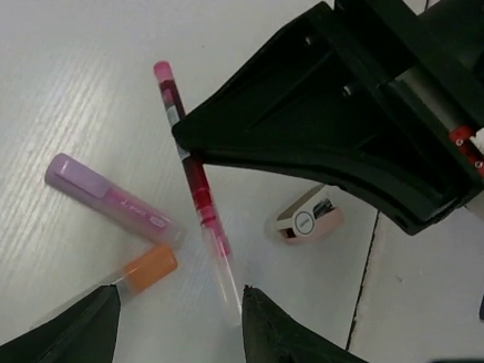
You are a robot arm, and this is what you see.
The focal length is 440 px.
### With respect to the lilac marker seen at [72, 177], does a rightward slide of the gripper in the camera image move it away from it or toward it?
away from it

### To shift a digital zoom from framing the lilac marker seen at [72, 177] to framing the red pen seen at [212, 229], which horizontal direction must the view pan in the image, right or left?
right

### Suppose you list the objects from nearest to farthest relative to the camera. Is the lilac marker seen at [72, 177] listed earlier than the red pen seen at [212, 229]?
no

